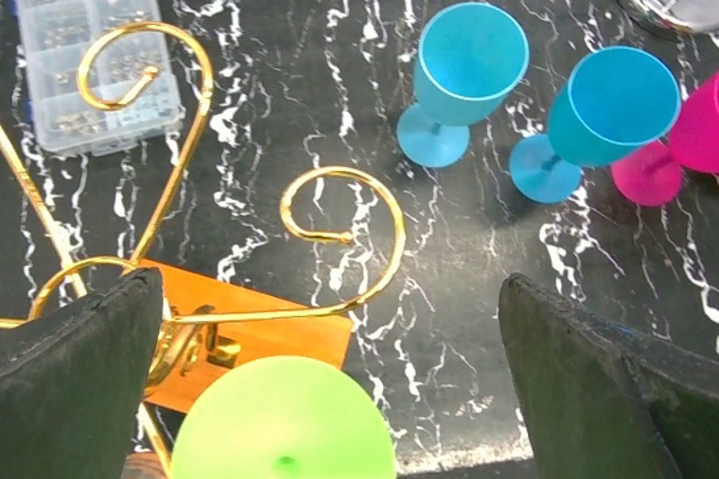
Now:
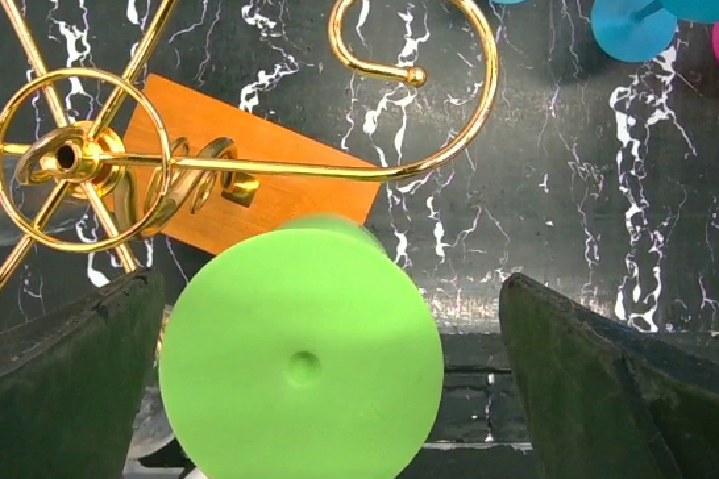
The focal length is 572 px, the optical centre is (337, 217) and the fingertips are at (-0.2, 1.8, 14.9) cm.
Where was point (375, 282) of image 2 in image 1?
[334, 393]
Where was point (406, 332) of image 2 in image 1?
[365, 431]
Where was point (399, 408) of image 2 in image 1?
out of view
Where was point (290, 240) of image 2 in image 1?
[268, 365]
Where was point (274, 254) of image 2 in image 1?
[256, 377]
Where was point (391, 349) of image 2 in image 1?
[355, 446]
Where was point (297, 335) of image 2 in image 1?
[277, 443]
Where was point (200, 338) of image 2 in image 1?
[201, 456]
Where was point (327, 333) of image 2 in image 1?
[302, 438]
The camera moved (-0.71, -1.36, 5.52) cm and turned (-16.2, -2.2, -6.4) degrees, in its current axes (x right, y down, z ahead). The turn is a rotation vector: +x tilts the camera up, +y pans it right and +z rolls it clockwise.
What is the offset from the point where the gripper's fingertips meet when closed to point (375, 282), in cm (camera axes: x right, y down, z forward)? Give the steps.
Match in image 1: (334, 393)
Lens distortion: small
With the camera's turn undone = (334, 393) rotated by (16.2, 2.2, 6.4) degrees = (346, 226)
Shift in y = 226 - 282 = -56 px
Pixels from centre = 226 - 217 = 9 px
Depth = (focal length * move down - pixels from centre * move ahead) / shift = (572 * (-1.36) - 9 * 5.52) / (-56) = (-777.92 - 49.68) / (-56) = -827.6 / (-56) = 14.8 cm
Right of the camera = (x - centre x) * depth / focal length = (375 - 337) * 14.8 / 572 = 1.0 cm
Down from the camera = (y - centre y) * depth / focal length = (282 - 217) * 14.8 / 572 = 1.7 cm
From the fingertips = (right, down, depth) - fingertips = (1.0, 1.7, 14.8) - (-0.2, 1.8, 14.9) = (1.2, -0.1, -0.1) cm
Would closing now pinch that exact spot? yes
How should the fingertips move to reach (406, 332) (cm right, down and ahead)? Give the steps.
Match in image 1: (365, 431)
Lens distortion: small
With the camera's turn undone = (365, 431) rotated by (16.2, 2.2, 6.4) degrees = (371, 263)
Shift in y = 263 - 332 = -69 px
Pixels from centre = 263 - 217 = 46 px
Depth = (focal length * move down - pixels from centre * move ahead) / shift = (572 * (-1.36) - 46 * 5.52) / (-69) = (-777.92 - 253.92) / (-69) = -1031.84 / (-69) = 15.0 cm
Right of the camera = (x - centre x) * depth / focal length = (406 - 337) * 15.0 / 572 = 1.8 cm
Down from the camera = (y - centre y) * depth / focal length = (332 - 217) * 15.0 / 572 = 3.0 cm
From the fingertips = (right, down, depth) - fingertips = (1.8, 3.0, 15.0) - (-0.2, 1.8, 14.9) = (2.0, 1.2, 0.1) cm
Would closing now pinch that exact spot? maybe
